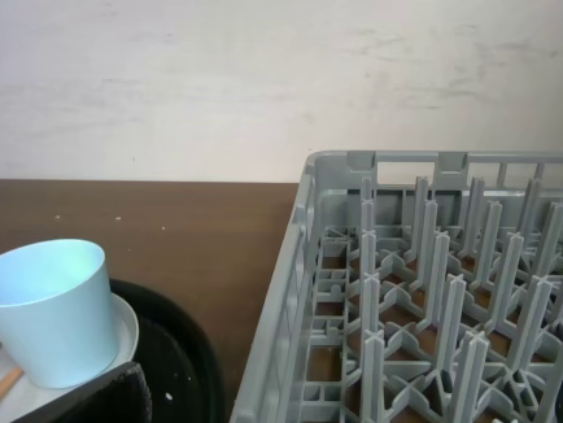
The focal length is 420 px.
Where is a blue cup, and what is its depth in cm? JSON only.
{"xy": [55, 312], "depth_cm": 25.2}
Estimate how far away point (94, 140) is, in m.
0.615
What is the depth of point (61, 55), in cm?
55.7
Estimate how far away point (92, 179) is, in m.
0.648
